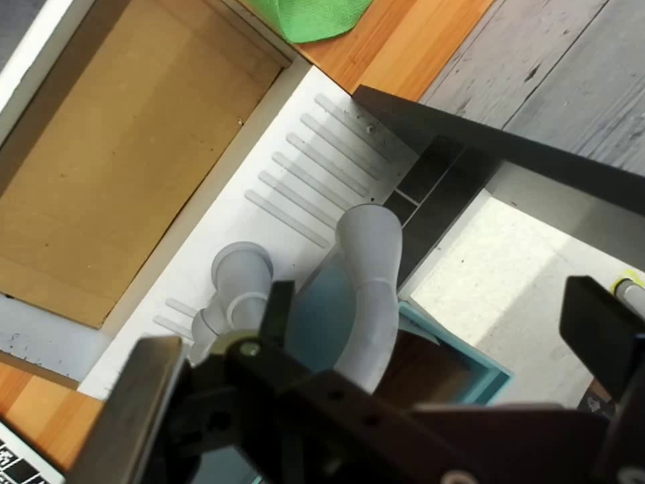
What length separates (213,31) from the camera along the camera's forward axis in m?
0.433

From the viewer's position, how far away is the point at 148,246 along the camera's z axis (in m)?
0.498

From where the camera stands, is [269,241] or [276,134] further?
[269,241]

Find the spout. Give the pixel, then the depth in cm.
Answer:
[371, 255], 25.2 cm

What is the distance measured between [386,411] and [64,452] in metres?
0.467

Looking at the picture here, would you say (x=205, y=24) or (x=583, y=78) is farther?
(x=205, y=24)

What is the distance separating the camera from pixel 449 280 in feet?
3.724

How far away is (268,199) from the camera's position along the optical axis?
1.311ft

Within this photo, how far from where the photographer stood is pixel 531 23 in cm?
31.9

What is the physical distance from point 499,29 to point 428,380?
9.92 inches

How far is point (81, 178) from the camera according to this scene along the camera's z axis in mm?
457

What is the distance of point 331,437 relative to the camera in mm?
82

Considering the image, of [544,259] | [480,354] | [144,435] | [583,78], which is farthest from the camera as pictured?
[544,259]

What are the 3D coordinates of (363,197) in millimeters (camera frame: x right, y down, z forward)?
(35, -38, 416)

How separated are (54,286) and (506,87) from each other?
442 mm

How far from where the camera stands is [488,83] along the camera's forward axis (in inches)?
12.62

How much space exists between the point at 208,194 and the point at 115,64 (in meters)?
0.133

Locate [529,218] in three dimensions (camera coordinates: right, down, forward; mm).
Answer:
(468, -52, 1090)
